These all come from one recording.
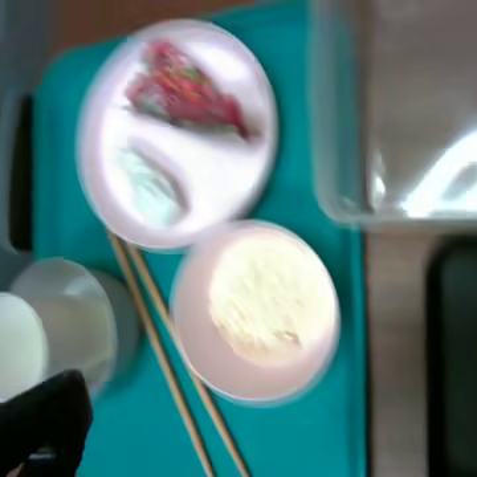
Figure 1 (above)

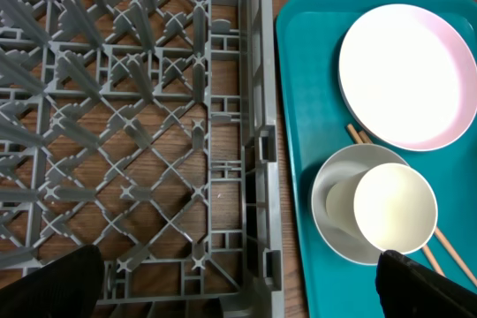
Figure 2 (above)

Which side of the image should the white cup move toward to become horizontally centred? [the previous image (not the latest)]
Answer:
right
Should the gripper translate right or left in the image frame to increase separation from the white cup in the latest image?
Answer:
left
